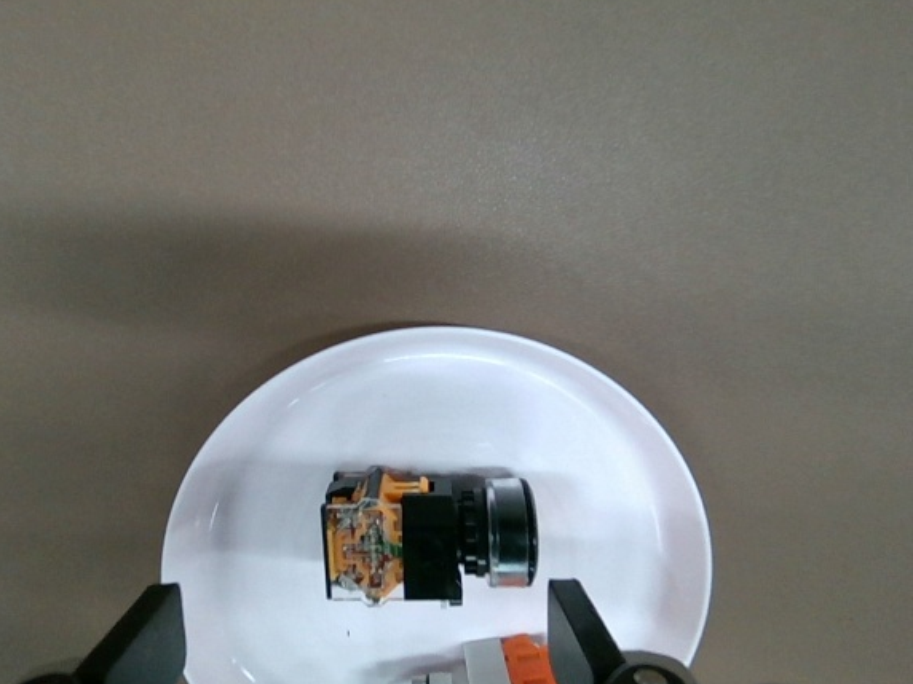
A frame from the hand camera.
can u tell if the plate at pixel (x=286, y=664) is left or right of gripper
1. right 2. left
2.
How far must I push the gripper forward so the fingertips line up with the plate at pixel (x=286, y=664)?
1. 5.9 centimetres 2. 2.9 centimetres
1.
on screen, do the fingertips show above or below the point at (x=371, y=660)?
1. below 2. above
2.
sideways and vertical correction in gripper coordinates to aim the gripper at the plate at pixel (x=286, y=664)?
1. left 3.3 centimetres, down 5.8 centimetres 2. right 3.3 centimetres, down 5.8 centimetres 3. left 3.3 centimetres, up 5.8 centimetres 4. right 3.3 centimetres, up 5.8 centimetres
1.
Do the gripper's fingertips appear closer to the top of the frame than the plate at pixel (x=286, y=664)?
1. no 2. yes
2.
